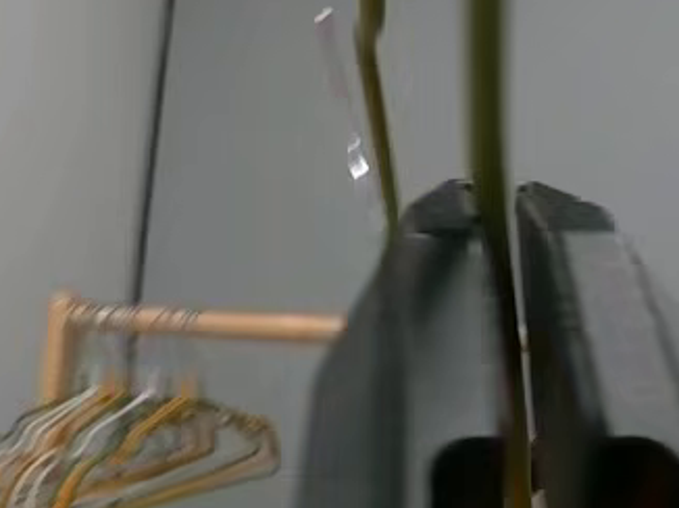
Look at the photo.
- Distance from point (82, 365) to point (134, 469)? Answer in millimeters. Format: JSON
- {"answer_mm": 117}
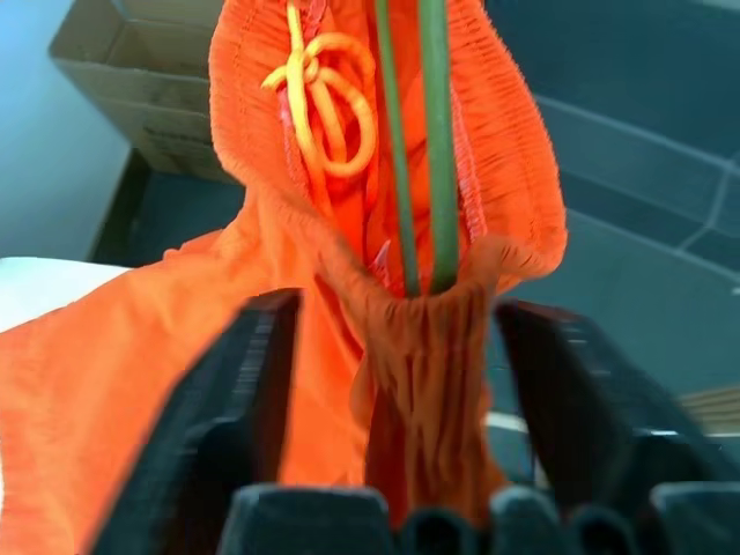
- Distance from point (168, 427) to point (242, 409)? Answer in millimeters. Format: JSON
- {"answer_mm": 11}
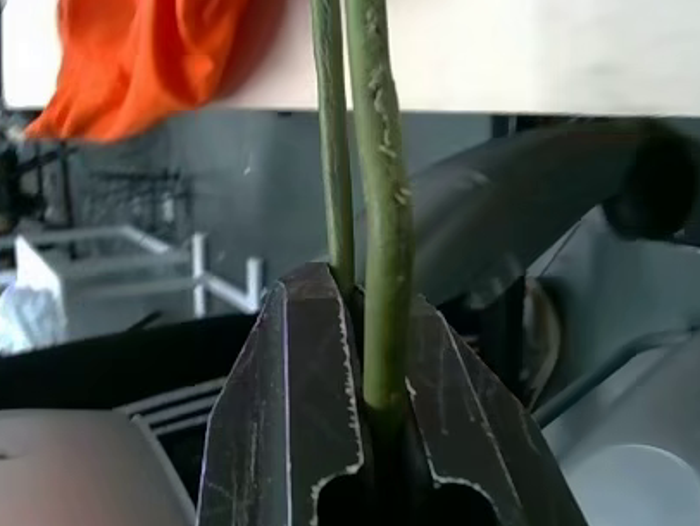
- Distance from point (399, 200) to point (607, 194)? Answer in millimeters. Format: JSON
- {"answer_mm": 541}
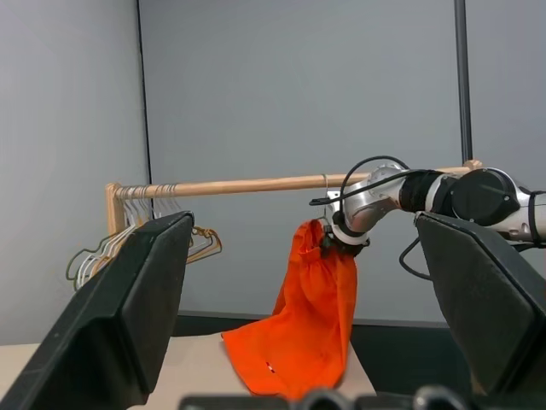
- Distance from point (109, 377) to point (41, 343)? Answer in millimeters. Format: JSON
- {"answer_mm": 14}
